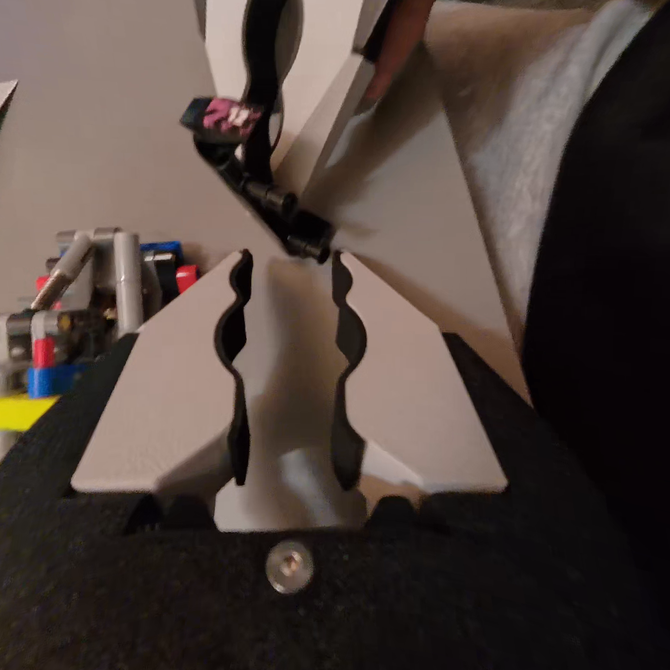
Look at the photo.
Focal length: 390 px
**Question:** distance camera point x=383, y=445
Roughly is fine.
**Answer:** Approximately 7cm.

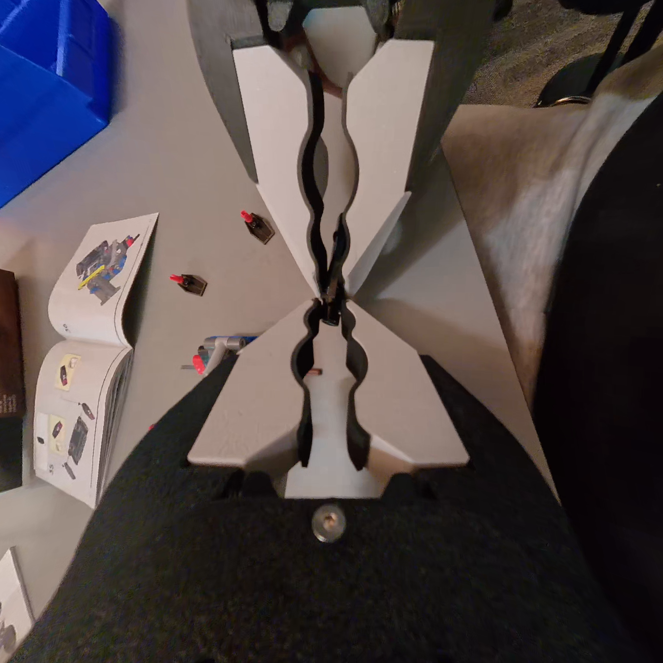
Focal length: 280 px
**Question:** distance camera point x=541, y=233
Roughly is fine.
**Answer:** Approximately 18cm.

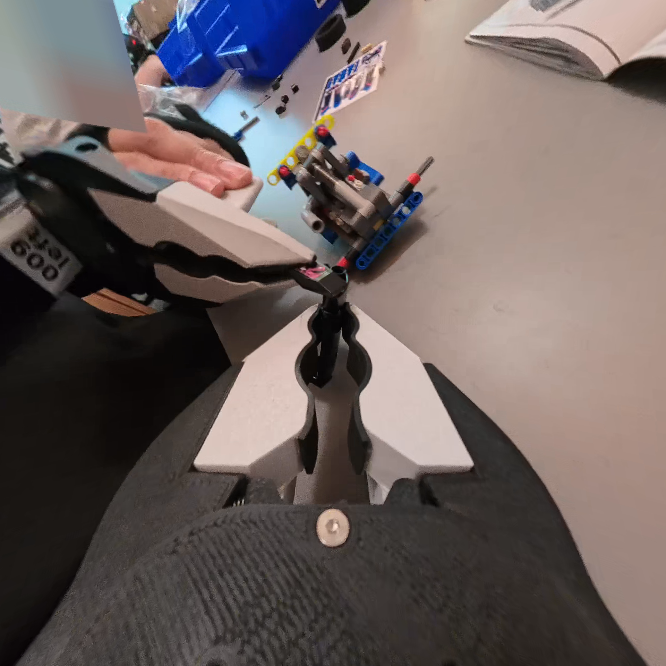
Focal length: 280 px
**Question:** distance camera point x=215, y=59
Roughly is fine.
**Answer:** Approximately 64cm.

